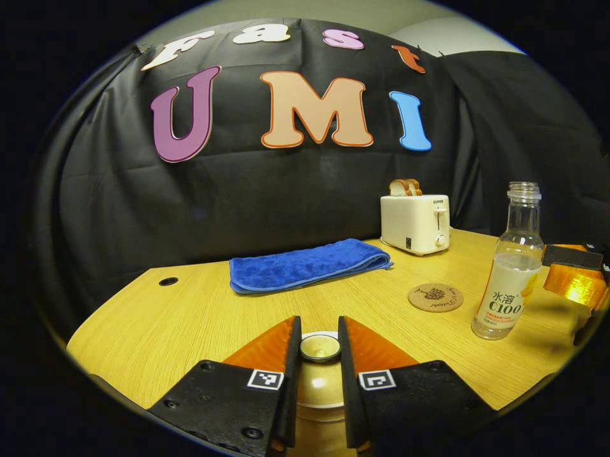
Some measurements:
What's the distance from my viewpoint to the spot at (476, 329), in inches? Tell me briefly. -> In this image, the depth of the spot at (476, 329) is roughly 5.6 inches.
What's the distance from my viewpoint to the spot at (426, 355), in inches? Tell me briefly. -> In this image, the depth of the spot at (426, 355) is roughly 5.5 inches.
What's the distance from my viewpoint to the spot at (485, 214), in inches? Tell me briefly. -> In this image, the depth of the spot at (485, 214) is roughly 25.8 inches.
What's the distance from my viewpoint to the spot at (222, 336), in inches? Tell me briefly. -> In this image, the depth of the spot at (222, 336) is roughly 8.6 inches.
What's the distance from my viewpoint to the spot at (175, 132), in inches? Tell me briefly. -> In this image, the depth of the spot at (175, 132) is roughly 16.8 inches.
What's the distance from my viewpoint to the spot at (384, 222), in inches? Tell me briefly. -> In this image, the depth of the spot at (384, 222) is roughly 22.5 inches.
